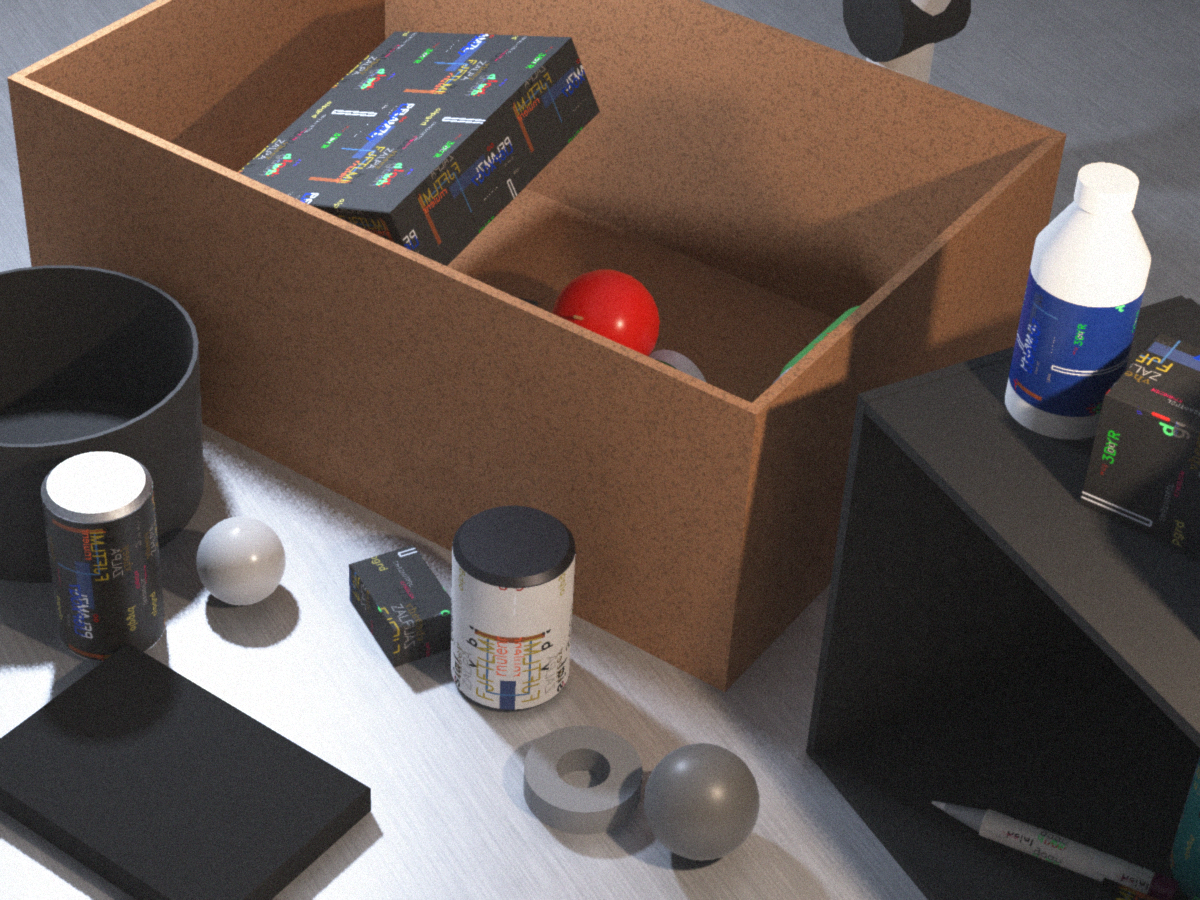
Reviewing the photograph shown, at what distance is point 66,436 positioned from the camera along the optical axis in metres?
1.609

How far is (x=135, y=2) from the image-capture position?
83.28 inches

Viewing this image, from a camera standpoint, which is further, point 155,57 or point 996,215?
point 155,57

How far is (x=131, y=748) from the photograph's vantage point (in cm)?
135.7

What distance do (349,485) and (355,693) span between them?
18.8 cm

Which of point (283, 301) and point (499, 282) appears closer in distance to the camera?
point (283, 301)

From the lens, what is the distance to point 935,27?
5.803 feet

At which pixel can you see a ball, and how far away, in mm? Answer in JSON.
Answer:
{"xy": [701, 801], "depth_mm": 1295}

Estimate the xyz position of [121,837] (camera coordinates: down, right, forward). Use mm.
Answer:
(219, -270, 1303)

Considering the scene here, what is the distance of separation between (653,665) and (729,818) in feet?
0.601

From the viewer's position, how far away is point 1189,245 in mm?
1877

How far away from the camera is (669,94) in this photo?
1.752 meters

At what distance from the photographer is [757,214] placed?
1.760 metres

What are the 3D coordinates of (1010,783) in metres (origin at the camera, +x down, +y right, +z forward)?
(0.200, 0.247, 1.387)

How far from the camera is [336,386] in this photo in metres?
1.523

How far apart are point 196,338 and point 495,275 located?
0.335 m

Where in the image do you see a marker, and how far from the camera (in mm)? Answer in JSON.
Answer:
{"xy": [1062, 851], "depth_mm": 1327}

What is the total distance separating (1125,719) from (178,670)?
590mm
